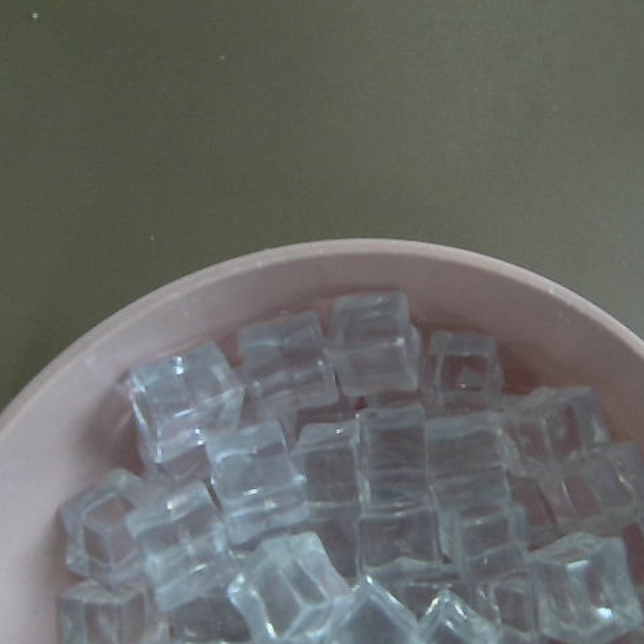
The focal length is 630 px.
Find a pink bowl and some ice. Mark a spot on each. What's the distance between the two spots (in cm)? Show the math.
Pink bowl: pixel (64, 431), depth: about 15.3 cm
Ice: pixel (186, 395), depth: about 16.5 cm
Gap across the image: about 2.7 cm
Depth gap = 16.5 - 15.3 = 1.2 cm
Straight-line distance = sqrt(gap across the image^2 + depth gap^2) = sqrt(2.7^2 + 1.2^2) = 3.0 cm
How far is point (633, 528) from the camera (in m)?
0.18
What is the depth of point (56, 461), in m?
0.16
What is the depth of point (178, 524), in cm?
16.9
